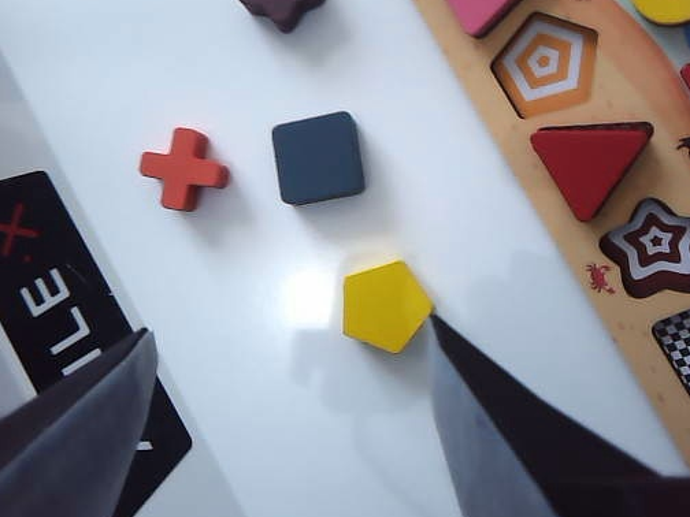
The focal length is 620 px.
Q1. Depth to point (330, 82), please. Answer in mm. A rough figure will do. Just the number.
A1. 249

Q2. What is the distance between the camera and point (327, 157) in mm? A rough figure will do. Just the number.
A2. 239

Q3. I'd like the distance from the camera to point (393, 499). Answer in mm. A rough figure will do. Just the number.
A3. 250

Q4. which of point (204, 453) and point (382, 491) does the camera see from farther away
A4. point (204, 453)

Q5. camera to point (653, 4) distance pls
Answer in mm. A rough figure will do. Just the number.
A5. 194

